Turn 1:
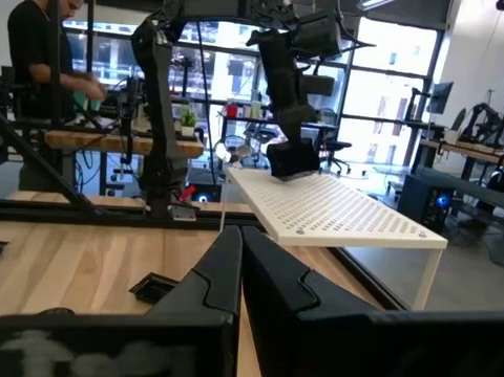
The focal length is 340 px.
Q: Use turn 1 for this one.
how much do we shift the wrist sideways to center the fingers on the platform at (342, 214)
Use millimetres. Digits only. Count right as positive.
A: 171
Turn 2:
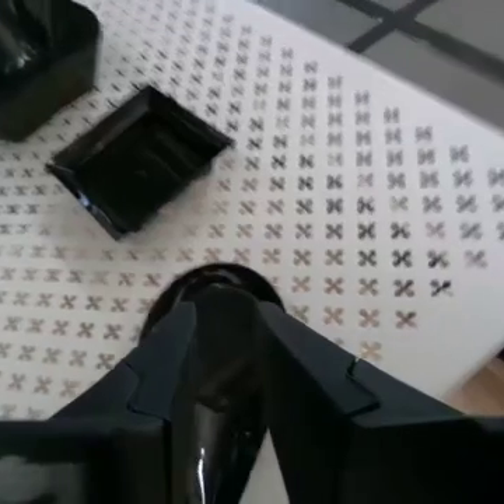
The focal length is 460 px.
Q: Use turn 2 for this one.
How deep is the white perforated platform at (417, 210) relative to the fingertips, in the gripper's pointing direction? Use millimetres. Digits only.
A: 63
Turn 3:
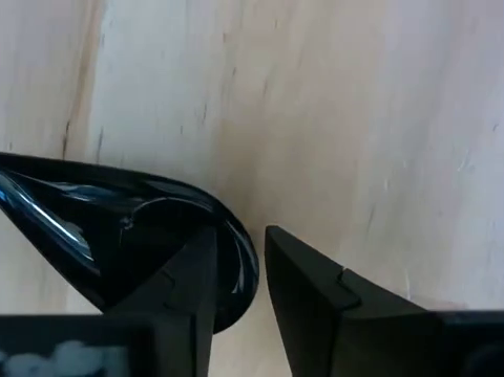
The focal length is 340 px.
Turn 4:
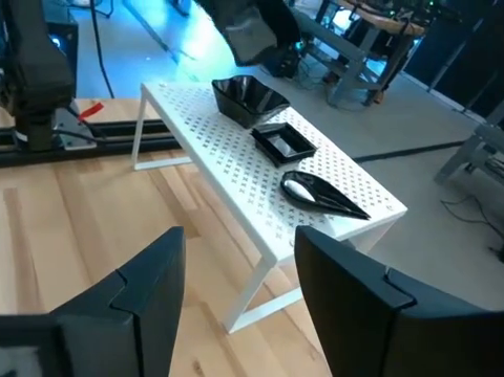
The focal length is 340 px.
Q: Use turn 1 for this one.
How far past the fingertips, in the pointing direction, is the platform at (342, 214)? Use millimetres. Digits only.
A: 348
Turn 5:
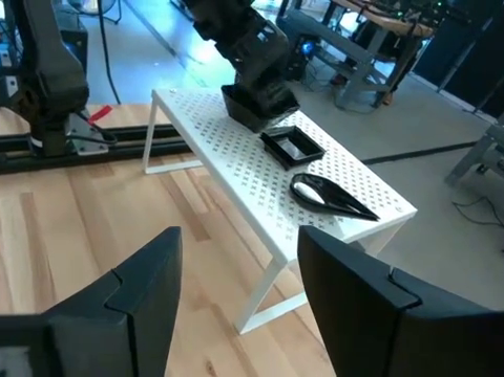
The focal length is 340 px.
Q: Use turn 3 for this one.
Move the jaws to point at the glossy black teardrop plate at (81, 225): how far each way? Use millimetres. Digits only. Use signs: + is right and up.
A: -49, 11
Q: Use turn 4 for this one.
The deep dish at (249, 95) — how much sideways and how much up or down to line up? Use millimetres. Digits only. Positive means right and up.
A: 36, 5
